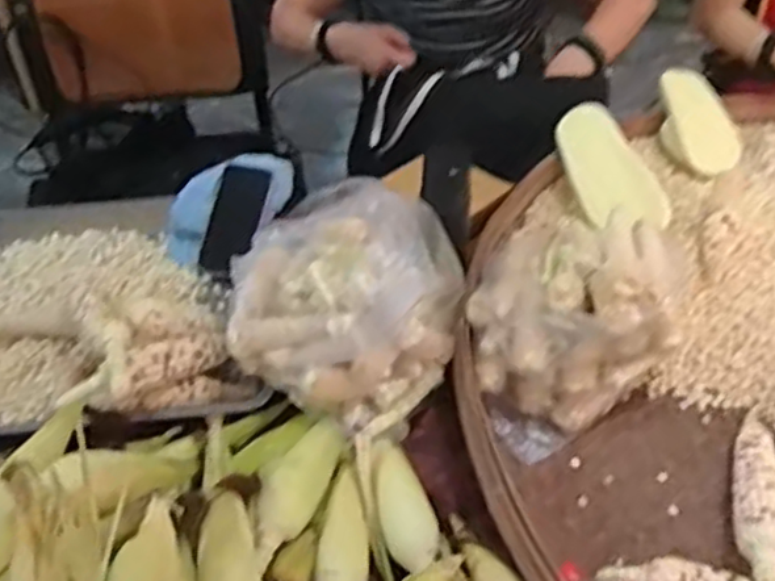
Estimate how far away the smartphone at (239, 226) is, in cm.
114.7
